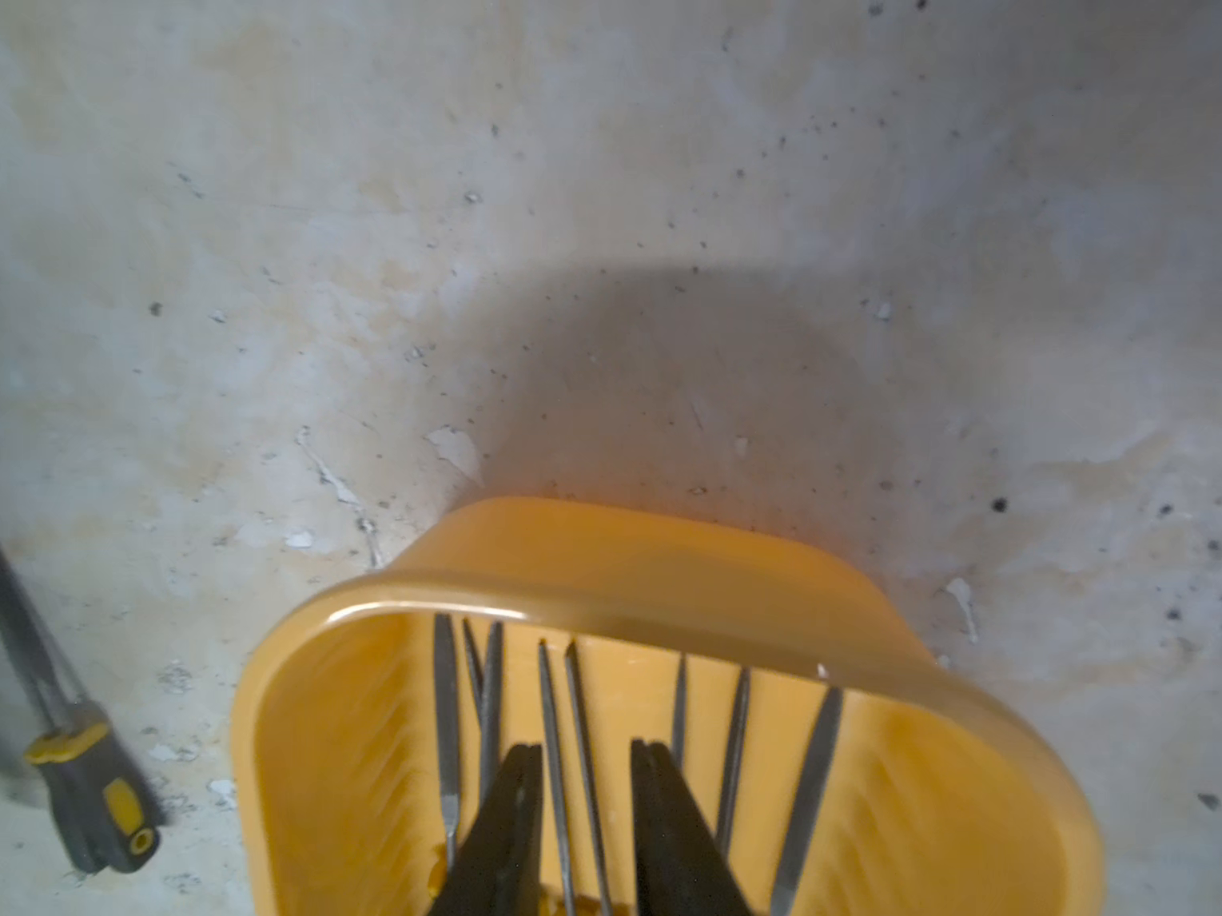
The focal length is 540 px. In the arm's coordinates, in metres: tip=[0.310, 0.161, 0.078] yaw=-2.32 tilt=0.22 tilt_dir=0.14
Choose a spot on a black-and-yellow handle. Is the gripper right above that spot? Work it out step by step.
Black-and-yellow handle: at (102, 804)
Going straight down, the gripper lands at: (615, 570)
Gap right in the picture ≈ -0.200 m
Gap up in the picture ≈ -0.108 m
Picture right, in the arm's axes = (cos(yaw), sin(yaw)) = (cos(-2.32), sin(-2.32)) = (-0.681, -0.732)
Picture up, in the arm's axes = (-sin(yaw), cos(yaw)) = (0.732, -0.681)
Move = gap right × picture right + gap up × picture up = -0.200 × (-0.681, -0.732) + (-0.108) × (0.732, -0.681) = (0.057, 0.220) m
Target = tip + move = (0.310, 0.161) + (0.057, 0.220) = (0.367, 0.381) m
Length of the move = √(0.057² + 0.220²) = 0.227 m
Lined up (within 0.02 m)? 0.227 ≥ 0.02, so no
